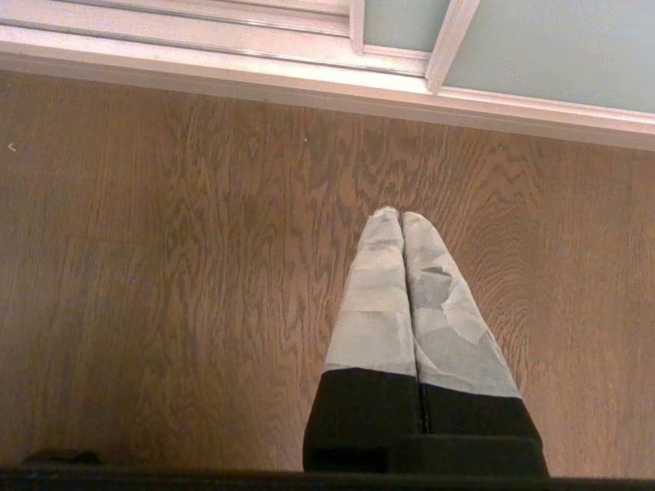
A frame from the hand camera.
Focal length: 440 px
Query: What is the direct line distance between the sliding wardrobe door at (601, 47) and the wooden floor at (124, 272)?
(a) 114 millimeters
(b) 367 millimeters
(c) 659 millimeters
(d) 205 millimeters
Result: c
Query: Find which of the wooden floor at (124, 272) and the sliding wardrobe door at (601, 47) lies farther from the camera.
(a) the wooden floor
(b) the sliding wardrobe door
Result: a
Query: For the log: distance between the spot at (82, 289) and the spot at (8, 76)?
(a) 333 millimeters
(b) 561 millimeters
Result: a
